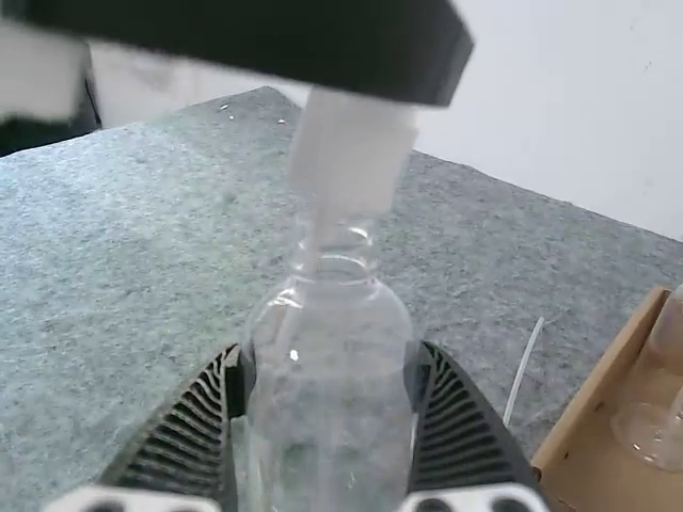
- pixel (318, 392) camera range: 12 cm
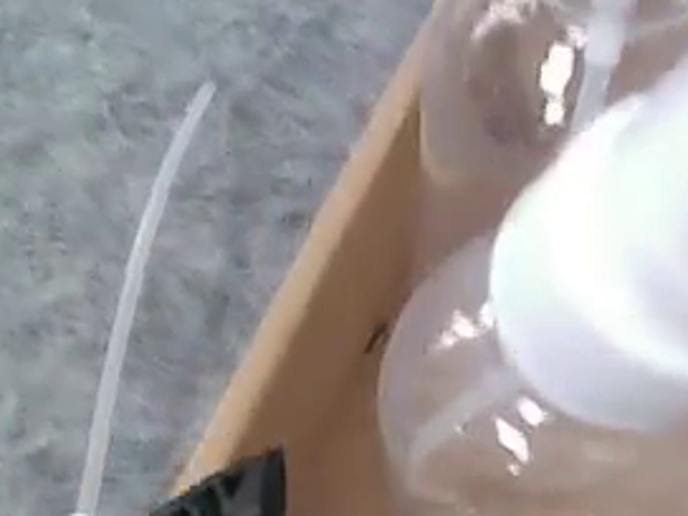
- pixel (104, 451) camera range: 23 cm
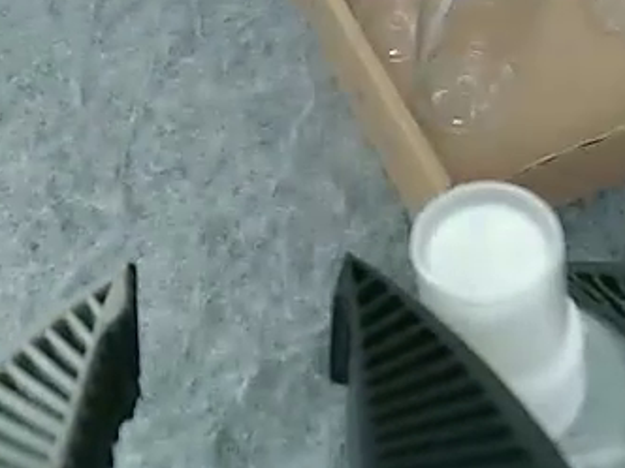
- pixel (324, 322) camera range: 29 cm
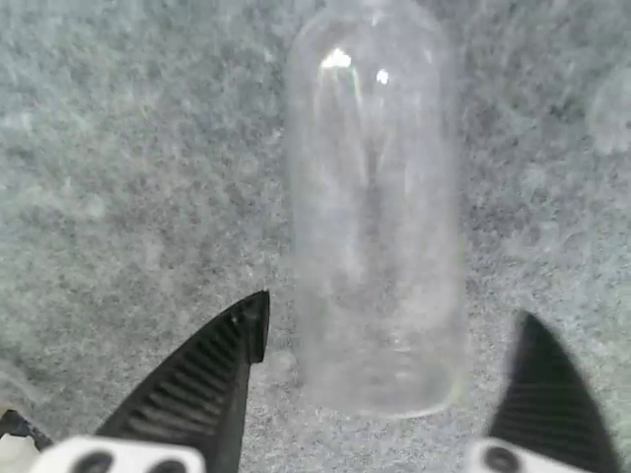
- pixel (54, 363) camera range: 15 cm
